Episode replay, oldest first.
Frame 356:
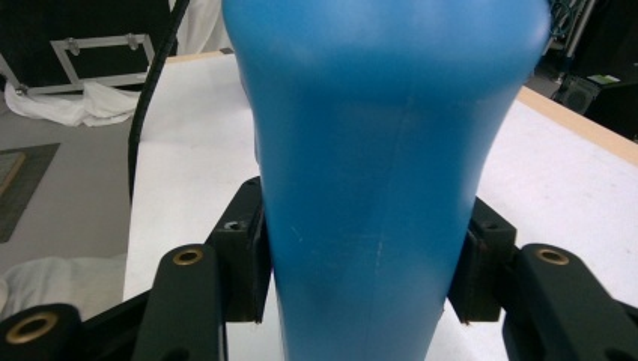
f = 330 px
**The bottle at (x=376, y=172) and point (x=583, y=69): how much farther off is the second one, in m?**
1.27

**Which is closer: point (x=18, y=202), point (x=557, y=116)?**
point (x=557, y=116)

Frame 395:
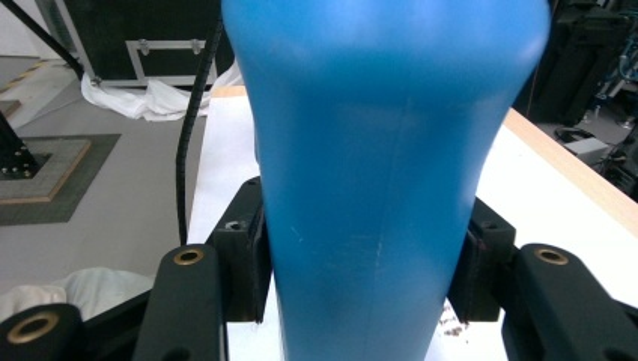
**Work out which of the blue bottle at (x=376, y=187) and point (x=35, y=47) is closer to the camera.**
blue bottle at (x=376, y=187)

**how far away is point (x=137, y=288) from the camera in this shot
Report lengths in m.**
0.45

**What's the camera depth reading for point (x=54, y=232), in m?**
1.21

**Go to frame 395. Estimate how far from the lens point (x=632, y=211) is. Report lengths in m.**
0.44

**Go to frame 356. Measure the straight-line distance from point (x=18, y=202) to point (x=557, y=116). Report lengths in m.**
1.73

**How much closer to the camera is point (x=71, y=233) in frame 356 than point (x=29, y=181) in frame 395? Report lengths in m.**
0.26

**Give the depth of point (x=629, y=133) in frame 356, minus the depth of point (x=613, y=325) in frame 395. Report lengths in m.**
1.33

